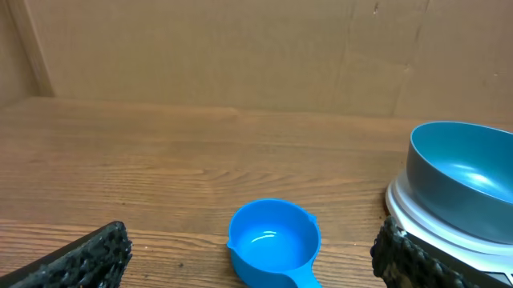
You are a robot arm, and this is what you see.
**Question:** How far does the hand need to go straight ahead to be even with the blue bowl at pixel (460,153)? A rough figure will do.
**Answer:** 24 centimetres

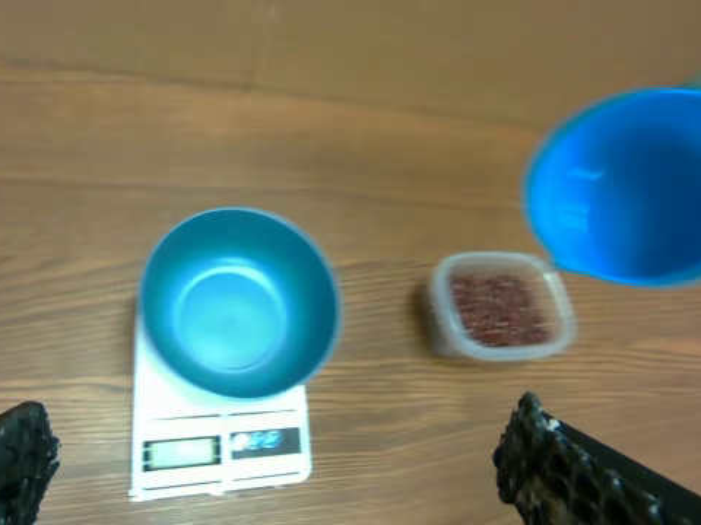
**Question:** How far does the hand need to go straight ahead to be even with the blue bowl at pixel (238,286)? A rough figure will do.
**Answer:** 33 centimetres

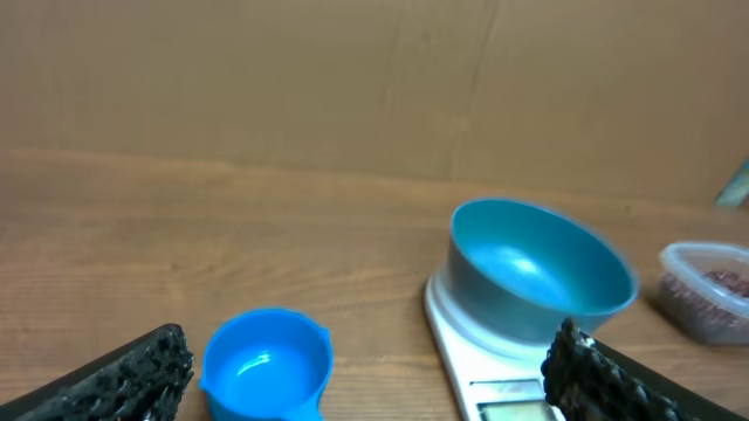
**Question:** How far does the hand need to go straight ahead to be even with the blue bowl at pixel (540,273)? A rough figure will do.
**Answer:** 28 centimetres

